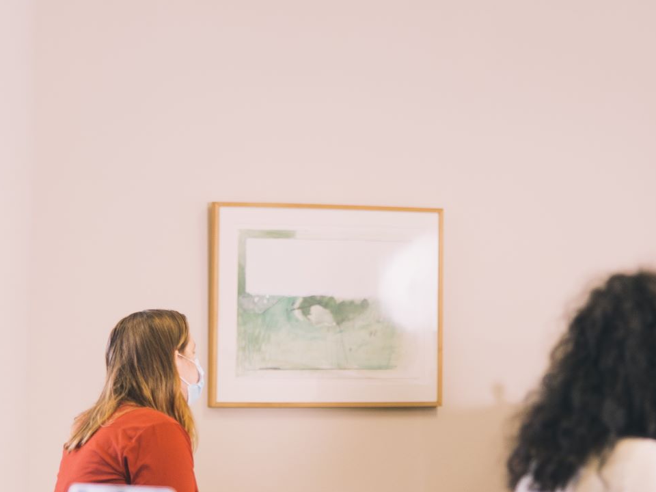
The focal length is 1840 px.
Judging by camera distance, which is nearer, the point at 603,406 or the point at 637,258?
the point at 603,406

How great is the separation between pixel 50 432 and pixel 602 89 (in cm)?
285

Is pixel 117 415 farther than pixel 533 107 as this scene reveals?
No

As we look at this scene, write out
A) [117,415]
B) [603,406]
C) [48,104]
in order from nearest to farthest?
1. [603,406]
2. [117,415]
3. [48,104]

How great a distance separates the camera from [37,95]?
7.17 m

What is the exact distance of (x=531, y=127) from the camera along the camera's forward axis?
7968 mm

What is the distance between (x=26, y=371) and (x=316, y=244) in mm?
1387

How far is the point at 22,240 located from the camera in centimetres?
675

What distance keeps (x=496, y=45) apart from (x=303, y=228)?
4.00ft

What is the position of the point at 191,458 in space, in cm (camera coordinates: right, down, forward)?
(-34, 52, 456)

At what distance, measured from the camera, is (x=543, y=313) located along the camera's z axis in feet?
26.0

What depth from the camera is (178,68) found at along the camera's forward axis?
738 centimetres

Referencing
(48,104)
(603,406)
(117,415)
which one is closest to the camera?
(603,406)

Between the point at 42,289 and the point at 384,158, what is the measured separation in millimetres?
1552

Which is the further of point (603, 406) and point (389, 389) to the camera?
point (389, 389)

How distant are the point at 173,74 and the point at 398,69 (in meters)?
0.99

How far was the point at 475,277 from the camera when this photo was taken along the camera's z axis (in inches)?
308

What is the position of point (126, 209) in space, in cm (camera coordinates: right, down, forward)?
(-80, -14, 727)

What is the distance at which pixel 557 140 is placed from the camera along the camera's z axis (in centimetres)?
801

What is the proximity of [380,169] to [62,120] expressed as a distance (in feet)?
4.48

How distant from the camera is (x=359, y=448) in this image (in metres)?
7.57

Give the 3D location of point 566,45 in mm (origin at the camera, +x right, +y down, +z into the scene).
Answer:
(1043, -876, 8050)

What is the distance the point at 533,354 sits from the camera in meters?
7.92
